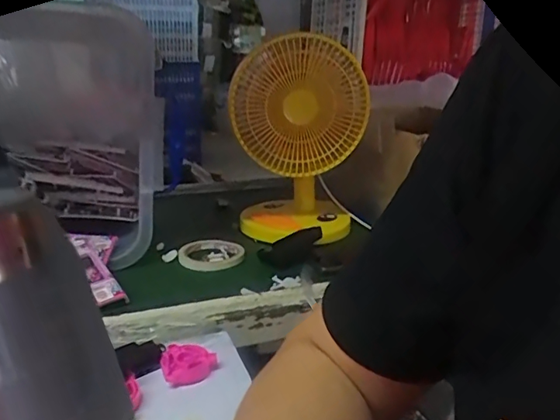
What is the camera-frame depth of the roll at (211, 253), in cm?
80.2
